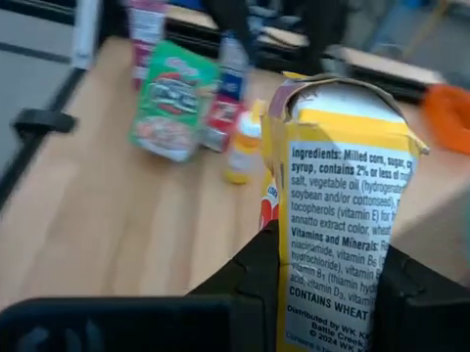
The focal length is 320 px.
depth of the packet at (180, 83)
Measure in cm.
about 35.2 centimeters
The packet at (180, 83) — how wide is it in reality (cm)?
about 7.5 centimeters
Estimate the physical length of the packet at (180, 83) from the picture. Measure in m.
about 0.120 meters
